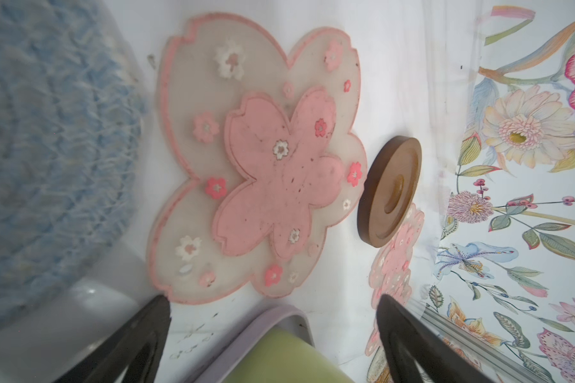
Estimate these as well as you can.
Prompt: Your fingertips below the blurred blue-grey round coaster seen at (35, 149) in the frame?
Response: Yes.

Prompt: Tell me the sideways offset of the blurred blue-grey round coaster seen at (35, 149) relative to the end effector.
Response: Left by 6.2 centimetres.

